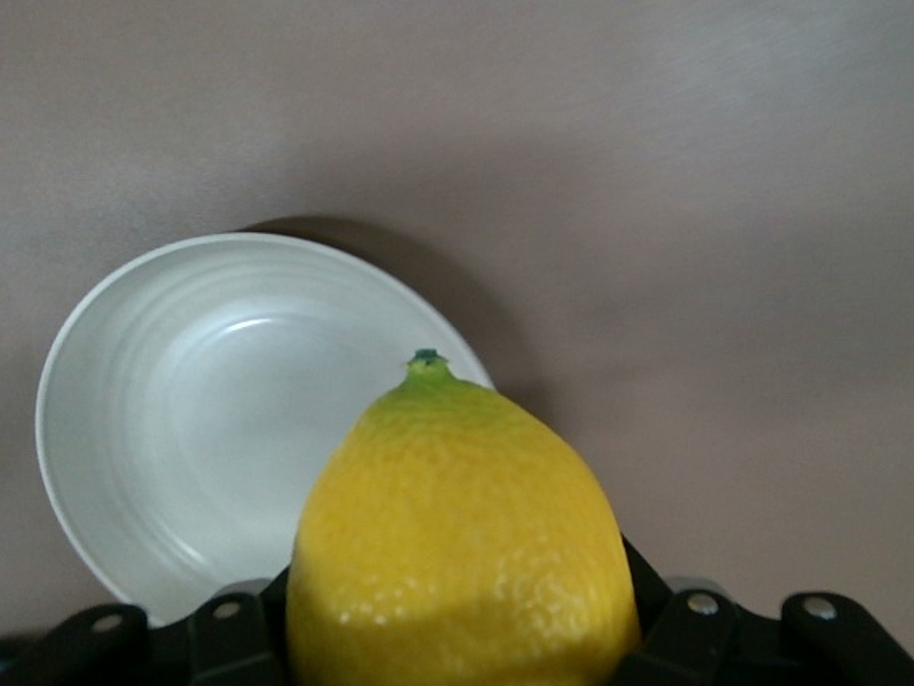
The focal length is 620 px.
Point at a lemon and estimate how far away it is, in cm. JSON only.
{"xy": [457, 540], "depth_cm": 10.2}
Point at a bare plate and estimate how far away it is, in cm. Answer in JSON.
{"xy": [178, 398], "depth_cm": 25.5}
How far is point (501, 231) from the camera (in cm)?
24.2
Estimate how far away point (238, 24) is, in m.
0.225
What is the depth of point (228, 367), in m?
0.251
